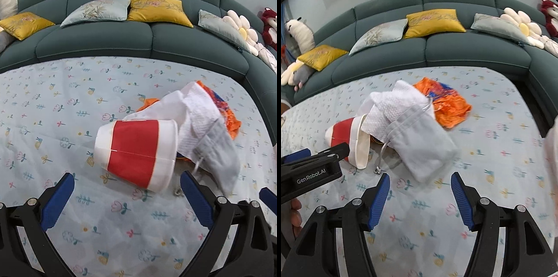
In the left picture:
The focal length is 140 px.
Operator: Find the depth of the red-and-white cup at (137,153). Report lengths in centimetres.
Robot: approx. 14.0cm
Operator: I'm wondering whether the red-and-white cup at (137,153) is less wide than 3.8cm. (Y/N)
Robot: N
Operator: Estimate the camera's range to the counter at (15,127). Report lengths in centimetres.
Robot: approx. 20.1cm
